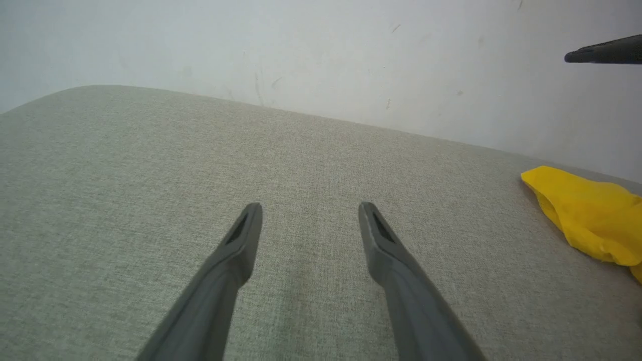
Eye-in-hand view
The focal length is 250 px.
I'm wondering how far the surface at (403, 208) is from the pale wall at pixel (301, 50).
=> 36.6 centimeters
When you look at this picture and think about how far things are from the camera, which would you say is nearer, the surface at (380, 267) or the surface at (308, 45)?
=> The surface at (380, 267)
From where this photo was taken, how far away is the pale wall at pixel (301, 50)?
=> 45.4 centimeters
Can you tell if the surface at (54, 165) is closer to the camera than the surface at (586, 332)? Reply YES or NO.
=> NO
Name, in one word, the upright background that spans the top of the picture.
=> wall
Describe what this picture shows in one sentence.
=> Two dark gripper fingers reach over a mostly empty grey surface in front of a scuffed white wall, with a yellow cloth-like item at the right edge and a dark, pointed object above it.
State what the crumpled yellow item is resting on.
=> The crumpled yellow item is resting on a grey, speckled surface.
